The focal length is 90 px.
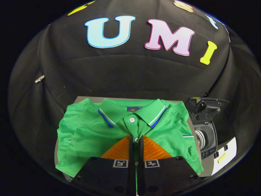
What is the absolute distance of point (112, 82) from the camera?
720 mm

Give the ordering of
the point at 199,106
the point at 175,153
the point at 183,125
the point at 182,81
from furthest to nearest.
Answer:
the point at 182,81 > the point at 199,106 > the point at 183,125 > the point at 175,153

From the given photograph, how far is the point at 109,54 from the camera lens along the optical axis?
54.3 centimetres

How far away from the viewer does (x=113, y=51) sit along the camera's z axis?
0.525m

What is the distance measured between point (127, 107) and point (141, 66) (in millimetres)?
497

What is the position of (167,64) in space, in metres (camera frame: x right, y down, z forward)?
(0.278, -0.305, 0.601)

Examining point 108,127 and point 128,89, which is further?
point 128,89

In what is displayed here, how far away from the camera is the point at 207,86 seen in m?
0.737

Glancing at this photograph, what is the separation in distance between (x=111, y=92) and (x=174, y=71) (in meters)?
0.597

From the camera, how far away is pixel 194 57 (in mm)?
524

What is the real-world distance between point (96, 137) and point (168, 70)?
2.315 feet

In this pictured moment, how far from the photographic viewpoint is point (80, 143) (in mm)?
139

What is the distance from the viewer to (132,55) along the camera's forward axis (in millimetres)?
557

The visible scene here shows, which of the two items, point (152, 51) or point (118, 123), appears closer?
point (118, 123)

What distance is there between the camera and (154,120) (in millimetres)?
180

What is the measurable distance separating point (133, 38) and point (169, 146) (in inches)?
25.45

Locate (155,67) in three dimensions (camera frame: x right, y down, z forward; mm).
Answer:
(189, -270, 630)
